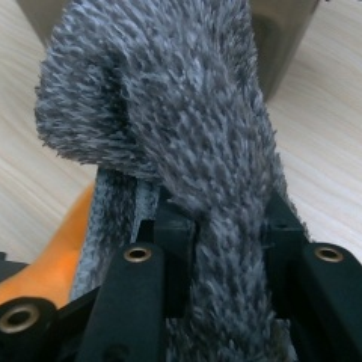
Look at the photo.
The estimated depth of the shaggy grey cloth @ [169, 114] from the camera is 75 millimeters.
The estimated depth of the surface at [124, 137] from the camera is 89 millimeters.
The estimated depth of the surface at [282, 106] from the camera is 271 millimeters.
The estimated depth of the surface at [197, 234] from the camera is 78 millimeters.
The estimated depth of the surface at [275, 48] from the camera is 205 millimeters.
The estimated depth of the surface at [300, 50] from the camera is 299 millimeters.
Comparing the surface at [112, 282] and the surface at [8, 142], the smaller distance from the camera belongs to the surface at [112, 282].
